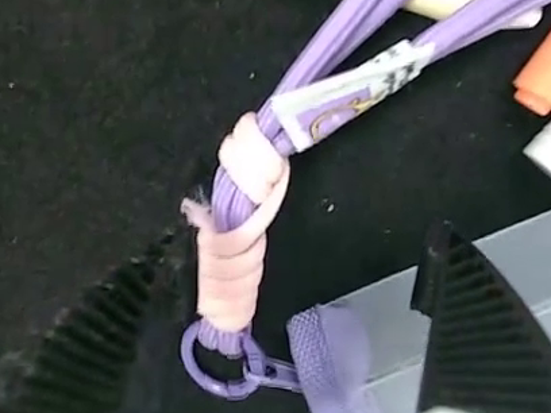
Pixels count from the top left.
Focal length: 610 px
Could you estimate how far the spot at column 100, row 339 is from the camera? (Unit: inches) Answer: 3.9 in
From the camera's viewpoint, is the spot at column 126, row 72 closer in than the spot at column 269, row 344? Answer: Yes
Looking at this photo, is the spot at column 80, row 385 or the spot at column 262, row 359 farther from where the picture was taken? Answer: The spot at column 262, row 359
Tell me the distance between the spot at column 100, row 339 and the spot at column 262, row 359. (Unit: inches) Answer: 2.8 in
What's the z-distance of the spot at column 253, row 266 from the camera? (Unit: inches) Answer: 5.4 in
Depth estimate for the spot at column 335, row 402, please. (Unit: inches) Answer: 6.0 in
Between the spot at column 335, row 402 and the spot at column 126, row 72, how far is it? (Unit: inches) Answer: 3.6 in
